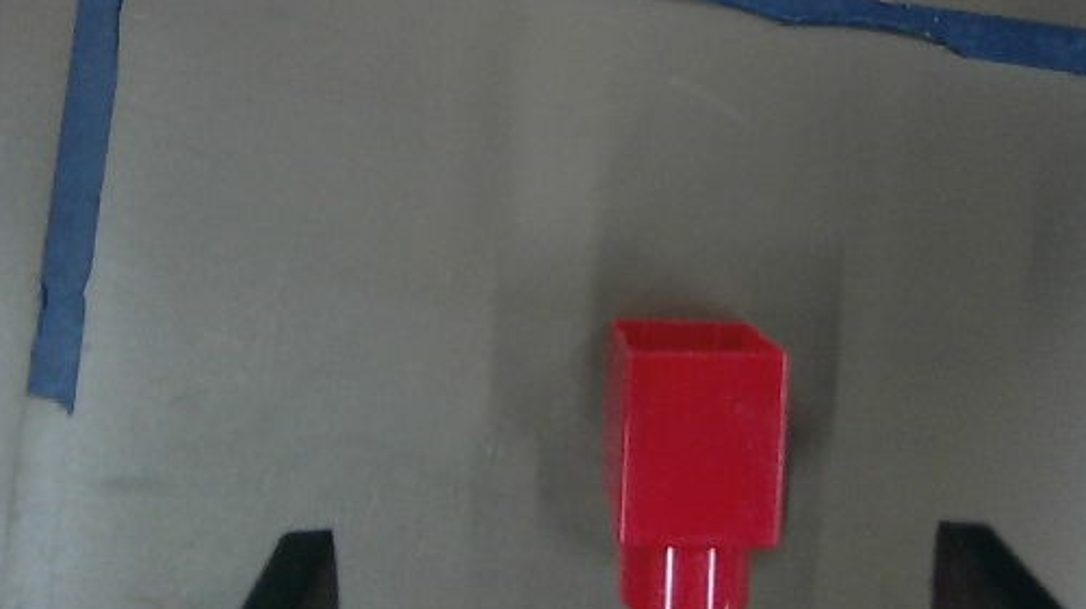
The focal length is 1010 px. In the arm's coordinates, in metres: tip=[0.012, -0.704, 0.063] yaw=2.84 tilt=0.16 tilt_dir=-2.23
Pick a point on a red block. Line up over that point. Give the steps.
Red block: at (696, 389)
Where the gripper would land: (611, 504)
Error right in the picture ≈ 0.016 m
Error up in the picture ≈ 0.022 m
Picture right, in the arm's axes = (cos(yaw), sin(yaw)) = (cos(2.84), sin(2.84)) = (-0.955, 0.297)
Picture up, in the arm's axes = (-sin(yaw), cos(yaw)) = (-0.297, -0.955)
Move = error right × picture right + error up × picture up = 0.016 × (-0.955, 0.297) + 0.022 × (-0.297, -0.955) = (-0.022, -0.016) m
New position = tip + move = (0.012, -0.704) + (-0.022, -0.016) = (-0.010, -0.720) m
Length of the move = √((-0.022)² + (-0.016)²) = 0.027 m
Lined up before the move (within 0.02 m)? 0.027 ≥ 0.02, so no
